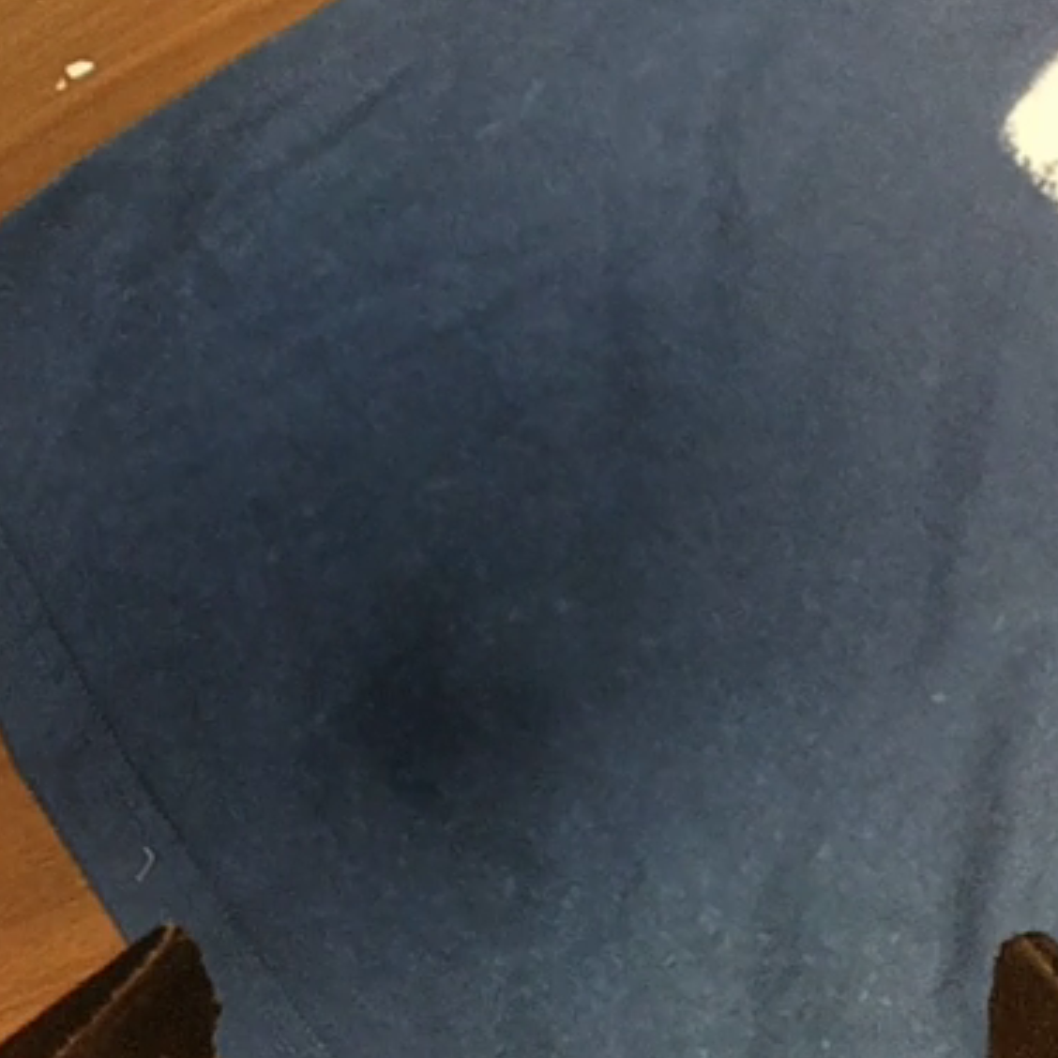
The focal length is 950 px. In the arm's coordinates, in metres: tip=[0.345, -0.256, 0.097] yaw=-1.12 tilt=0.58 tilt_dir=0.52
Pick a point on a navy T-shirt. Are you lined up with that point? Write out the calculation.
Navy T-shirt: pixel (707, 479)
Where the gripper would land: (620, 845)
Error right in the picture ≈ 0.017 m
Error up in the picture ≈ 0.073 m
Picture right, in the arm's axes = (cos(yaw), sin(yaw)) = (cos(-1.12), sin(-1.12)) = (0.436, -0.900)
Picture up, in the arm's axes = (-sin(yaw), cos(yaw)) = (0.900, 0.436)
Move = error right * picture right + error up * picture up = 0.017 * (0.436, -0.900) + 0.073 * (0.900, 0.436) = (0.073, 0.017) m
Target = tip + move = (0.345, -0.256) + (0.073, 0.017) = (0.418, -0.239) m
Length of the move = sqrt(0.073^2 + 0.017^2) = 0.075 m
Lined up (within 0.02 m)? 0.075 >= 0.02, so no
